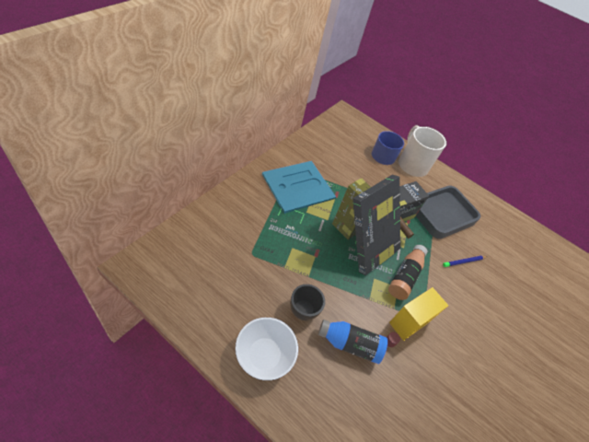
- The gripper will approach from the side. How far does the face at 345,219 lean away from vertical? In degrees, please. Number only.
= 0
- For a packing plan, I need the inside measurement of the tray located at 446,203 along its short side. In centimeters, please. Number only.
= 10.6
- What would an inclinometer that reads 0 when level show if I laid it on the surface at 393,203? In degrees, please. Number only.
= 61
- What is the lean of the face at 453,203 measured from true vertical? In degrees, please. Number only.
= 89
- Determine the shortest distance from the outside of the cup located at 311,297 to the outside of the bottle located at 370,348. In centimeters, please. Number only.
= 1.1
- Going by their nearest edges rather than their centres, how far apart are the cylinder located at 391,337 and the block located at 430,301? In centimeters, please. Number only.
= 1.3
